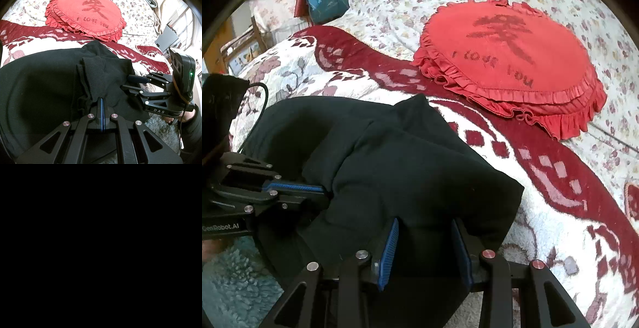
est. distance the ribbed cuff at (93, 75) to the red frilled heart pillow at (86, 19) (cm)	23.8
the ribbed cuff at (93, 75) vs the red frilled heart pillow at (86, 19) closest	ribbed cuff
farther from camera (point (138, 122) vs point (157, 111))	point (157, 111)
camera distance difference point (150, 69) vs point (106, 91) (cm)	21.5
